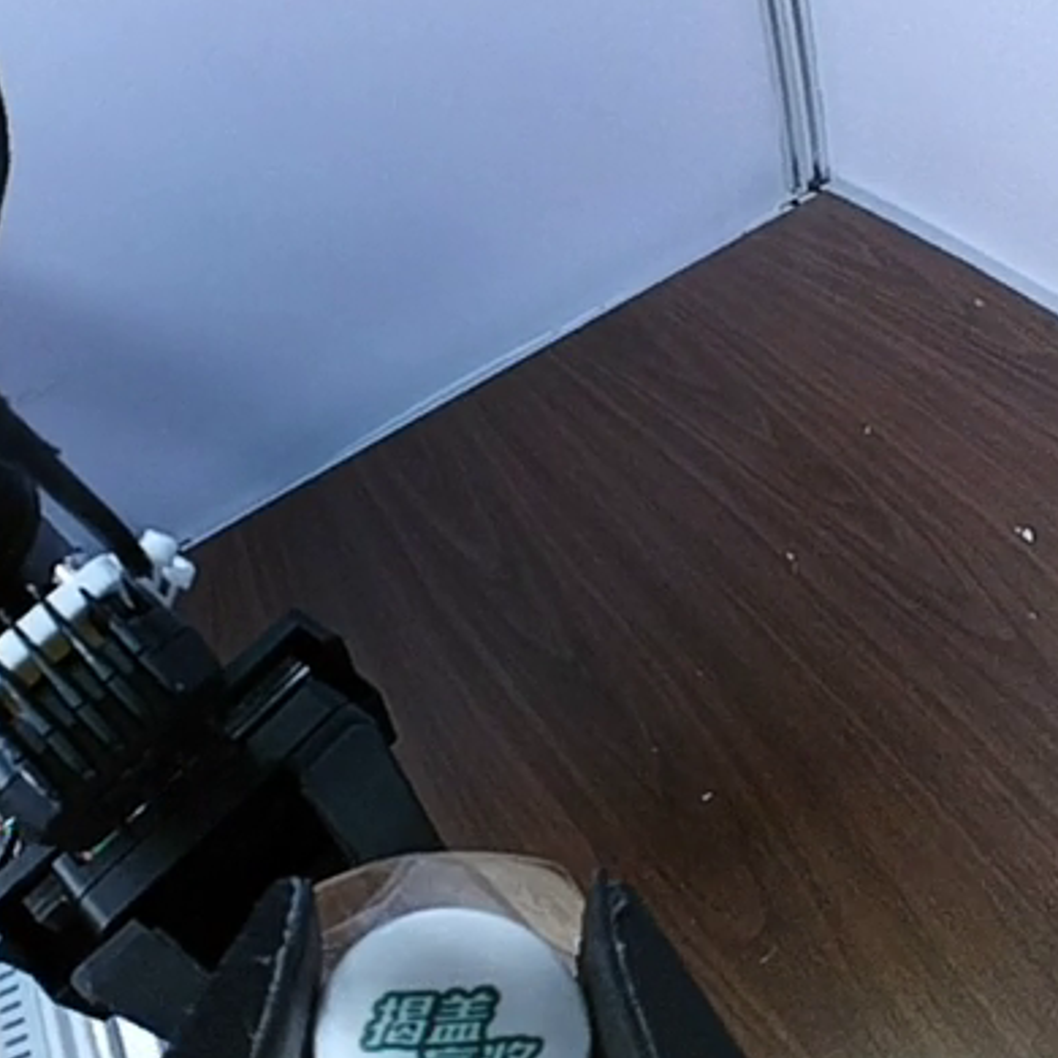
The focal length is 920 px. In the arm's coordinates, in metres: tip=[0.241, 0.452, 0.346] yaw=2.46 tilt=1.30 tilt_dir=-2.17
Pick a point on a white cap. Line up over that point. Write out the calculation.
White cap: at (448, 999)
Where the gripper would land: (449, 932)
Offset right in the image: about 0.002 m
Offset up in the image: about -0.010 m
Image right, in the arm's axes = (cos(yaw), sin(yaw)) = (cos(2.46), sin(2.46)) = (-0.777, 0.630)
Image up, in the arm's axes = (-sin(yaw), cos(yaw)) = (-0.630, -0.777)
Move = offset right * image right + offset up * image up = 0.002 * (-0.777, 0.630) + (-0.010) * (-0.630, -0.777) = (0.005, 0.009) m
Target = tip + move = (0.241, 0.452) + (0.005, 0.009) = (0.246, 0.461) m
Length of the move = sqrt(0.005^2 + 0.009^2) = 0.010 m
Lined up to begin with (within 0.02 m)? 0.010 < 0.02, so yes
